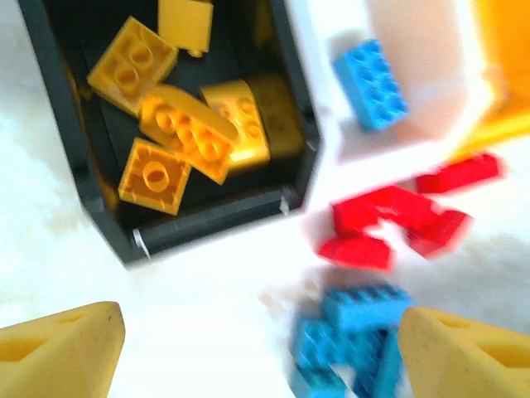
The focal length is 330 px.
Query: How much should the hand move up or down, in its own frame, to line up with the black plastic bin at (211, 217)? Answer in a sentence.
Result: The TCP, moving up or down in the gripper's own frame to center on the black plastic bin at (211, 217), needs to go 2.2 centimeters down.
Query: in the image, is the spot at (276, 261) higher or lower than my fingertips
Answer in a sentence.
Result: In the image, the spot at (276, 261) appears higher than the fingertips.
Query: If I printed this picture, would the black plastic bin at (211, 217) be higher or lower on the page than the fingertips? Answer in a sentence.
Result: The black plastic bin at (211, 217) is higher in the picture.
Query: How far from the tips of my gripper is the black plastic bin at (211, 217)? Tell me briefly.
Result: About 10.7 centimeters from the black plastic bin at (211, 217).
